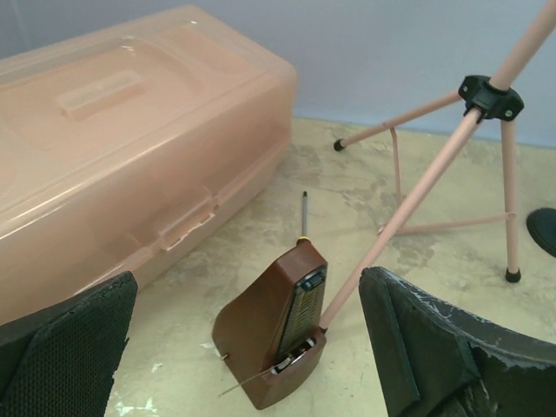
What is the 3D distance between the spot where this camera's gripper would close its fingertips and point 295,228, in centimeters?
40.8

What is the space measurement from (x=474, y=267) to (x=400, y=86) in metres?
0.365

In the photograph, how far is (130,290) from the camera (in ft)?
0.451

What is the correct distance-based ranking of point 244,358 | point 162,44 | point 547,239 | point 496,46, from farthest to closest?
point 496,46 → point 547,239 → point 162,44 → point 244,358

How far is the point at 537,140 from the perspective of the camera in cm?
85.7

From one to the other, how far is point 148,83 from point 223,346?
28.3cm

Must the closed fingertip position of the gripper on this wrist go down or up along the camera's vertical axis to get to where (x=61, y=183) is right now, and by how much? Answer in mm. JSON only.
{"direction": "up", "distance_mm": 45}

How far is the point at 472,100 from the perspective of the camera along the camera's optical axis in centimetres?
35.9

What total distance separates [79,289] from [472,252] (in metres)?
0.549

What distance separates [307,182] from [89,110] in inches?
14.40

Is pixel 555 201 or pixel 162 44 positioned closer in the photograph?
pixel 162 44

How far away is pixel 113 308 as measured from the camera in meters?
0.121

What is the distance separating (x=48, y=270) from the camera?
0.930 ft

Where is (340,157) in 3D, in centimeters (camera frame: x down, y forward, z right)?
(-9.1, 67.2, 11.1)

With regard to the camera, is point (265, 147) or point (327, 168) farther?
point (327, 168)

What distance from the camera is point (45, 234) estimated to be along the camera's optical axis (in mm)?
266

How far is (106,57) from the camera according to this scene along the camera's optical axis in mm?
376

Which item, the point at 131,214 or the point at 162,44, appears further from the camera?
the point at 162,44

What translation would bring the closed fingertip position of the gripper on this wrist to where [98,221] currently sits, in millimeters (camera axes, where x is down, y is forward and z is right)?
(-15, 151, -136)

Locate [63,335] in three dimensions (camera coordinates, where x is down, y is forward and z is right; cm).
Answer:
(3.2, 9.1, -5.3)

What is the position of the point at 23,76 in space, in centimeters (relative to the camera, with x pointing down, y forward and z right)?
(-12.0, 33.5, -23.2)

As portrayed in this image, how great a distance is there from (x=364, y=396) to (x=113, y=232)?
0.326 m

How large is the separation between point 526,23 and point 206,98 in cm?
61.6

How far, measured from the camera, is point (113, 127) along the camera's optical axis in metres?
0.320

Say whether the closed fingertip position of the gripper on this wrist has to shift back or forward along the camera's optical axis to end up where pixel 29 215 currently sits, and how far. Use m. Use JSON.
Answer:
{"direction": "forward", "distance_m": 0.107}

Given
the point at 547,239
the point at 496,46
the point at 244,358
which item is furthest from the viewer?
the point at 496,46

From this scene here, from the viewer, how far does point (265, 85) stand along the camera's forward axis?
403 mm
